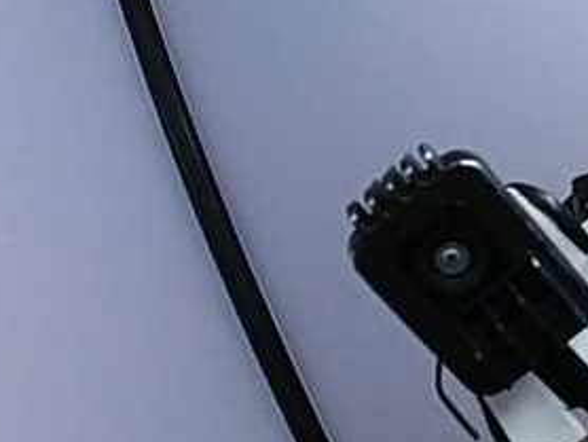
* **3D distance between pixel (457, 244) and pixel (41, 26):** 80.6 cm
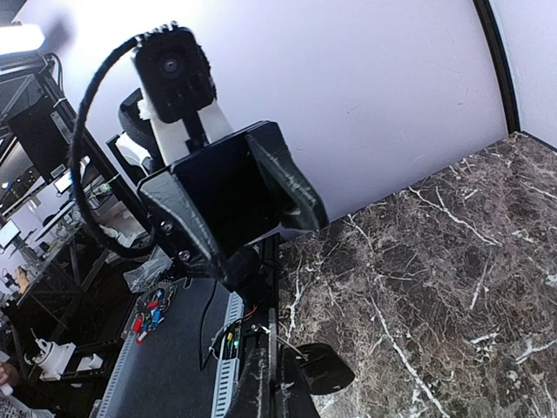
* **3D distance between pixel (490, 280) and pixel (414, 84):** 46.0 cm
